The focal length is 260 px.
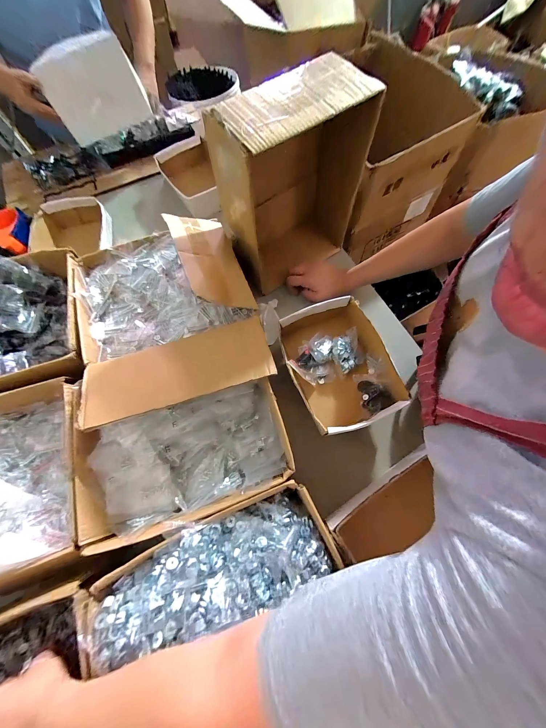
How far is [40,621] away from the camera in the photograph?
0.397 meters

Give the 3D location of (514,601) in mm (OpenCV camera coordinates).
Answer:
(107, 105, 113)

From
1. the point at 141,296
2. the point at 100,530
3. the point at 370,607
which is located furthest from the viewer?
the point at 141,296

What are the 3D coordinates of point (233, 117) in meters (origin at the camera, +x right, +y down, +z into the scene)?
(-0.054, -0.338, 0.349)

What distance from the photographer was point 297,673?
169 mm

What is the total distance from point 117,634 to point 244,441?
0.881ft

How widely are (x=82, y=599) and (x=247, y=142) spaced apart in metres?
0.631

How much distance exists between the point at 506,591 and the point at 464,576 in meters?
0.021

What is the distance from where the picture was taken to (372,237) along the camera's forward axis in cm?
75.3

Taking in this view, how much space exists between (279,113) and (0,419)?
67.2 cm

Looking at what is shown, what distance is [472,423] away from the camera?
19.3 centimetres

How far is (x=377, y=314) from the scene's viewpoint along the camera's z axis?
60.7 cm

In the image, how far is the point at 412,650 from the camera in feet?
0.438

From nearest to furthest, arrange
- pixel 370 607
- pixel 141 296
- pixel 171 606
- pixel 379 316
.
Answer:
pixel 370 607
pixel 171 606
pixel 141 296
pixel 379 316

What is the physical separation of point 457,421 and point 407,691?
165 mm

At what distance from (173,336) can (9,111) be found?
2054mm

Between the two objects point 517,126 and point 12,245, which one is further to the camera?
point 517,126

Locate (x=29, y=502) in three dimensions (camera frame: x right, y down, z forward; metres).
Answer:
(-0.392, 0.222, 0.410)

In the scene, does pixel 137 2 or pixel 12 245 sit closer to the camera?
pixel 12 245

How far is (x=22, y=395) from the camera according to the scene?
0.438 meters

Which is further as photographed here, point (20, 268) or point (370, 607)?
point (20, 268)

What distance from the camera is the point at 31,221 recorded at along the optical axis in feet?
2.174

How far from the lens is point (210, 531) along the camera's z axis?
347mm
